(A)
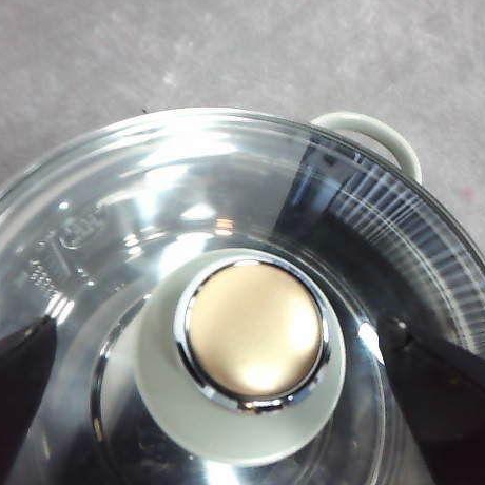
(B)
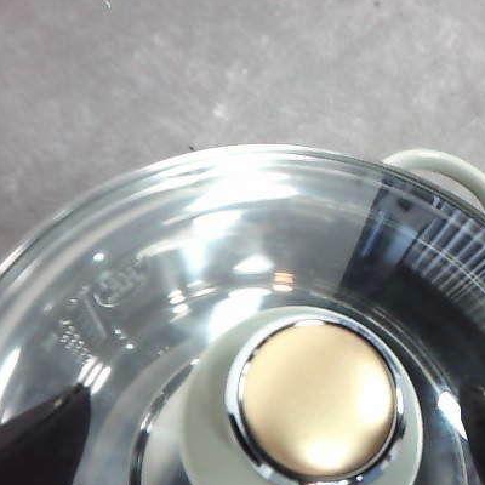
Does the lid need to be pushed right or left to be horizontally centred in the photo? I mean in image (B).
right
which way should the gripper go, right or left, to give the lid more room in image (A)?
right
